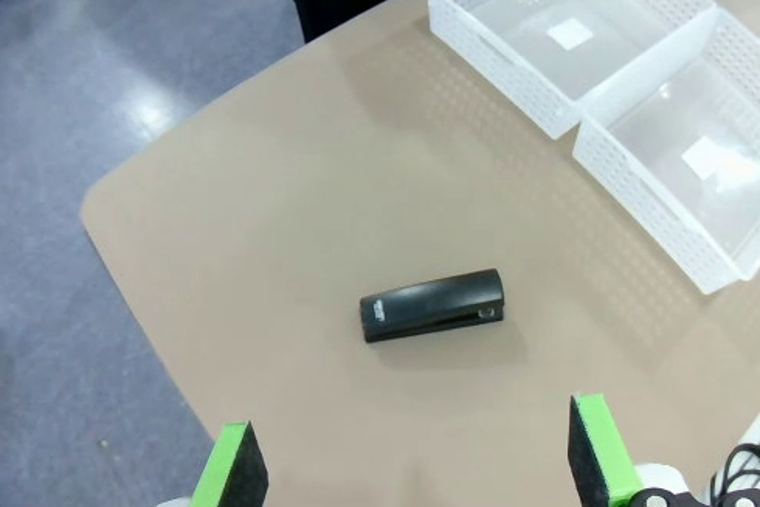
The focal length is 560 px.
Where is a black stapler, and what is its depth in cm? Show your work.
Location: (456, 301)
Opposite edges: (361, 321), (503, 293)
Size in the image = sqrt((503 - 361)**2 + (321 - 293)**2) = 145 px
True size ~ 11.3 cm
Depth = focal length * true size / size in the image = 560 * 11.3 / 145 = 43.6 cm
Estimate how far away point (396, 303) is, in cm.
43.9
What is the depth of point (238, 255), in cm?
50.3
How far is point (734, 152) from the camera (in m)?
0.533
